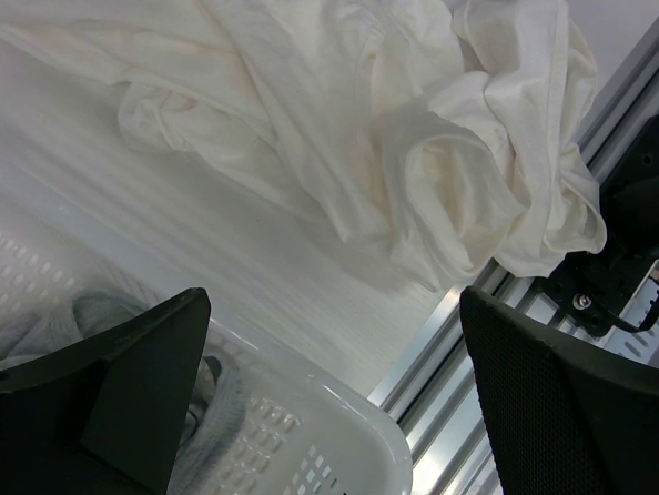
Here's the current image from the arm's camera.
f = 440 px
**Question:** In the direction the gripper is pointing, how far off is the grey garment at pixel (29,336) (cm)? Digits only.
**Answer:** 3.8

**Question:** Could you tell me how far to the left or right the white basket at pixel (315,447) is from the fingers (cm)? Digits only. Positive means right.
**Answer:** -0.9

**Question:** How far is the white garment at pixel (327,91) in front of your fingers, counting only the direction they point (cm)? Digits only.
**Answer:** 17.5

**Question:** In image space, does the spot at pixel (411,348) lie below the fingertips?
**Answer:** yes

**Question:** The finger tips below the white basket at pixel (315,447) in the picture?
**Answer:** no

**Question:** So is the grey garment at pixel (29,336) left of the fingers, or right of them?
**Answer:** left

